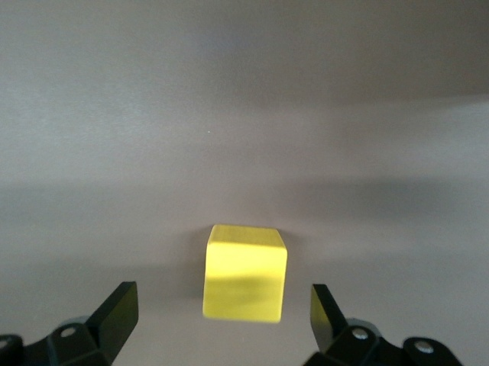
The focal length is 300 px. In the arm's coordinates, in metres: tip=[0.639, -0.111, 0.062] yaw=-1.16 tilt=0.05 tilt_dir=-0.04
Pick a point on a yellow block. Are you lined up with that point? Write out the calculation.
Yellow block: pixel (244, 272)
Going straight down, the gripper lands at: (228, 278)
Gap right in the image: about 0.010 m
Gap up in the image: about 0.003 m
Image right, in the arm's axes = (cos(yaw), sin(yaw)) = (cos(-1.16), sin(-1.16)) = (0.399, -0.917)
Image up, in the arm's axes = (-sin(yaw), cos(yaw)) = (0.917, 0.399)
Move = gap right * image right + gap up * image up = 0.010 * (0.399, -0.917) + 0.003 * (0.917, 0.399) = (0.007, -0.008) m
Goal = tip + move = (0.639, -0.111) + (0.007, -0.008) = (0.646, -0.119) m
Distance to move = sqrt(0.007^2 + (-0.008)^2) = 0.011 m
Lined up (within 0.02 m)? 0.011 < 0.02, so yes
